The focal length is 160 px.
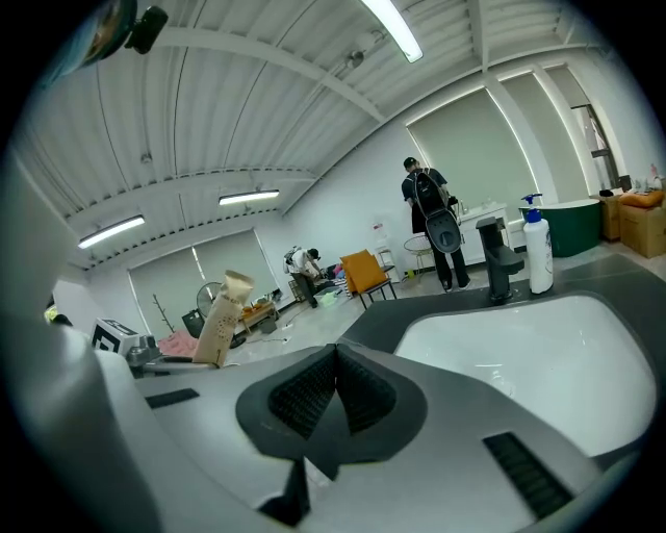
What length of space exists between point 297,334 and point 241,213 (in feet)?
11.416

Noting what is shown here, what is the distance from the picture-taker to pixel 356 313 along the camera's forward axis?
7.791 feet

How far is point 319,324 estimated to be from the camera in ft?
8.268

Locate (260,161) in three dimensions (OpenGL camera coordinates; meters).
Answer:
(-1.301, 1.833, -2.259)

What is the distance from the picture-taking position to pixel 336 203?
11.200ft

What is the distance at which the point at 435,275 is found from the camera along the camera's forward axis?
235.7 centimetres

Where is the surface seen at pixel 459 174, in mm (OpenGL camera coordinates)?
(1923, 1458, -1856)

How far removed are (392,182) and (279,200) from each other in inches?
120.95

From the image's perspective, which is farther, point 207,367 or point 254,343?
point 254,343

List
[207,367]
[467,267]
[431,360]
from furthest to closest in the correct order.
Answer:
[467,267] > [431,360] > [207,367]

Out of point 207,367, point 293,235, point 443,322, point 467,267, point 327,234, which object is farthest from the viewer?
point 293,235

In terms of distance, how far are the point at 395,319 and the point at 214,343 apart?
433 mm

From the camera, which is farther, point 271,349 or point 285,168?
point 285,168

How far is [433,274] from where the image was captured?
2437 millimetres

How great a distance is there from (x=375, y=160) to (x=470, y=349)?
3240mm

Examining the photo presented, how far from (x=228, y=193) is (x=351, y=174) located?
256.3 centimetres

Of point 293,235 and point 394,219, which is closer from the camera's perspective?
point 394,219

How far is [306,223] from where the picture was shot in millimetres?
4210

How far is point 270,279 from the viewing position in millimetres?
4283

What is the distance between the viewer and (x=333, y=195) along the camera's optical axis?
11.133 ft

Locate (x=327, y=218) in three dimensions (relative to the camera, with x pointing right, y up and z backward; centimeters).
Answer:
(-21.2, 121.1, -371.2)

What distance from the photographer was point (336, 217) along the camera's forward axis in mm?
3523

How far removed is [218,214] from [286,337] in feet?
10.786
